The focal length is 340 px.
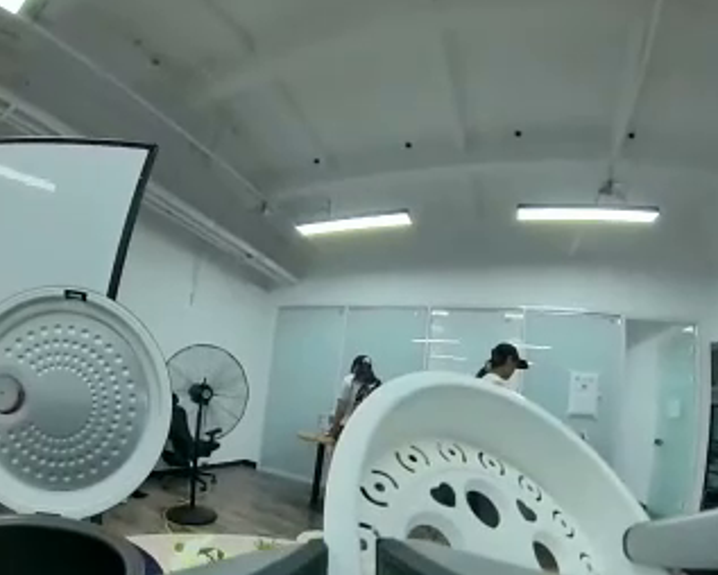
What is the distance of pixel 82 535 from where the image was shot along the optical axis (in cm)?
21.6

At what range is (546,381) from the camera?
3404 millimetres

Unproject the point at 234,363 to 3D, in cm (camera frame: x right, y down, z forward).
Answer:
(-101.8, 59.0, 262.1)

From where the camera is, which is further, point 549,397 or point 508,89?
point 549,397

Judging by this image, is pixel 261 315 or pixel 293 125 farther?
pixel 261 315

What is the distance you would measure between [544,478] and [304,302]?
15.784ft

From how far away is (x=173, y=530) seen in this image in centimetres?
184.0

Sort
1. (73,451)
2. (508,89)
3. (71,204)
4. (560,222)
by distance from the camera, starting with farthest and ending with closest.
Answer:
(560,222), (508,89), (71,204), (73,451)

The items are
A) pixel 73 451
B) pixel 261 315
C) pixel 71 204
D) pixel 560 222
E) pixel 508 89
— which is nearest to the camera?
pixel 73 451

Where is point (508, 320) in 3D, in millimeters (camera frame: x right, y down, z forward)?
(1741, 331, 3823)

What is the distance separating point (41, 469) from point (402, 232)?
183.84 inches

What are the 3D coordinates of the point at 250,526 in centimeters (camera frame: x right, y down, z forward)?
(-88.1, 187.3, 219.5)

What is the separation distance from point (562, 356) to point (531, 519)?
13.116 feet

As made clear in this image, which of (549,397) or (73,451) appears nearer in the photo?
(73,451)

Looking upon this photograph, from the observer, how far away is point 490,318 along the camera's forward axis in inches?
153.68

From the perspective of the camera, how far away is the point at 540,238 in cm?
405.0

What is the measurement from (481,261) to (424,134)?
1648mm

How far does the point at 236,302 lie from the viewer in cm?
443.4

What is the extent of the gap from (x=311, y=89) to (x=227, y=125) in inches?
41.54

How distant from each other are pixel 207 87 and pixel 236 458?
4.310 metres

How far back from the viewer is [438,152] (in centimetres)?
359.6

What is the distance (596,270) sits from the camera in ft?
12.048

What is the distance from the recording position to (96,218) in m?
0.718
